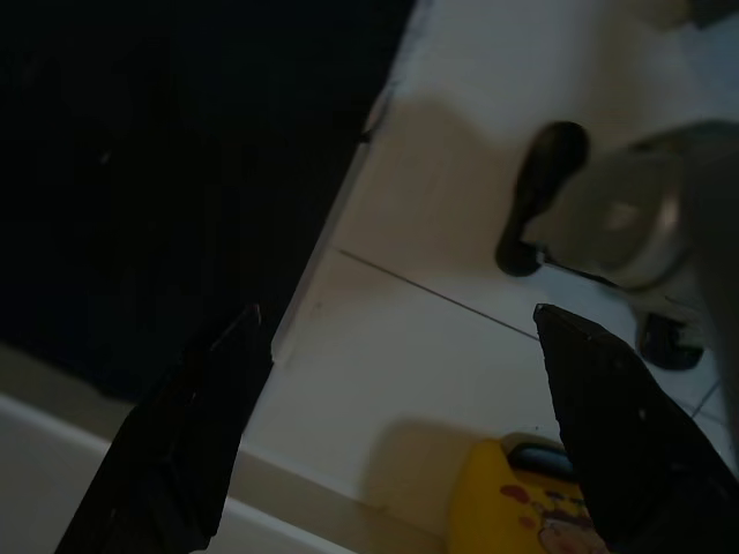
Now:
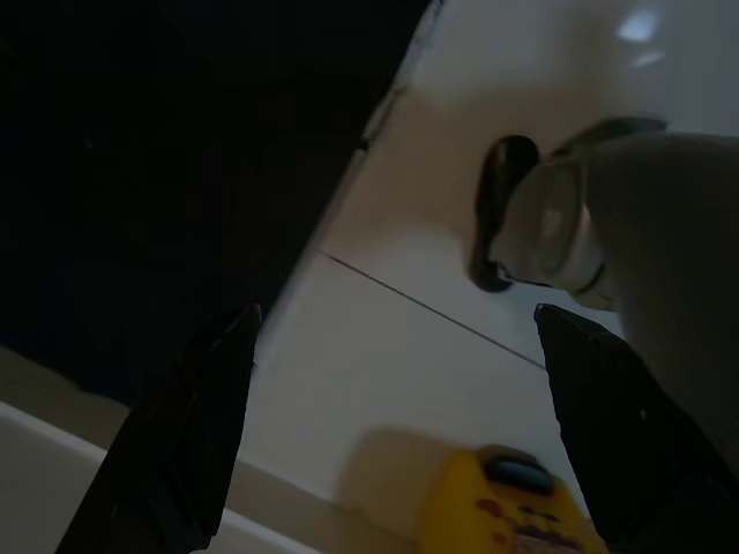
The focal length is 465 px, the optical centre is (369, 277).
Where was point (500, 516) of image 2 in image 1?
[527, 502]
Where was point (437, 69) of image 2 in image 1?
[434, 56]
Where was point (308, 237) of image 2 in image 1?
[317, 234]
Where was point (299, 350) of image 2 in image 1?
[316, 347]
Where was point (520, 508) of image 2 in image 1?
[546, 493]
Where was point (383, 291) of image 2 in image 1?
[395, 283]
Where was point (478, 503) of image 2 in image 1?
[504, 490]
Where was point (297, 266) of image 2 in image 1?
[307, 263]
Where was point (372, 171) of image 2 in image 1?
[376, 164]
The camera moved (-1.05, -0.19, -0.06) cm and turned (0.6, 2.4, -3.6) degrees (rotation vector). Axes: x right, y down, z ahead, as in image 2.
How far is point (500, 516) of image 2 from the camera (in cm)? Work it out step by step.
Match in image 1: (527, 502)
Lens distortion: small
With the camera's turn undone = (527, 502) rotated by (-0.6, -2.4, 3.6) degrees = (492, 514)
Parallax in x = 492 - 500 = -8 px, too small to triangulate
Estimated depth ~ 56.7 cm
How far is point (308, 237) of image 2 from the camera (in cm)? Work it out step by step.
Match in image 1: (317, 234)
Lens distortion: small
With the camera's turn undone = (317, 234) rotated by (-0.6, -2.4, 3.6) degrees = (300, 235)
Parallax in x = 300 - 308 = -8 px, too small to triangulate
Estimated depth ~ 59.8 cm
